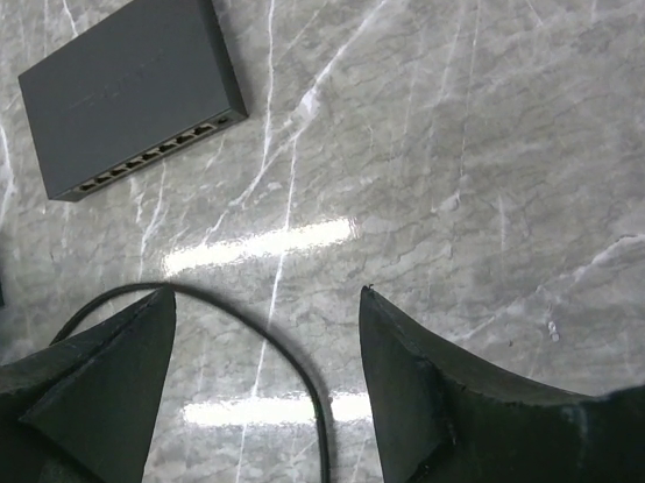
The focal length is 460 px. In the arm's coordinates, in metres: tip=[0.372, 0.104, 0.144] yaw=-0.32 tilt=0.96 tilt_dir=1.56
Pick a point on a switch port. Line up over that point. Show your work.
Switch port: at (154, 154)
Going straight down, the gripper lands at: (362, 279)
Gap right in the image ≈ -0.140 m
Gap up in the image ≈ 0.083 m
Image right, in the arm's axes = (cos(yaw), sin(yaw)) = (cos(-0.32), sin(-0.32)) = (0.949, -0.315)
Image up, in the arm's axes = (-sin(yaw), cos(yaw)) = (0.315, 0.949)
Move = gap right × image right + gap up × image up = -0.140 × (0.949, -0.315) + 0.083 × (0.315, 0.949) = (-0.107, 0.123) m
Target = tip + move = (0.372, 0.104) + (-0.107, 0.123) = (0.265, 0.227) m
Distance to move = √((-0.107)² + 0.123²) = 0.163 m
Lined up already (within 0.02 m)? 0.163 ≥ 0.02, so no
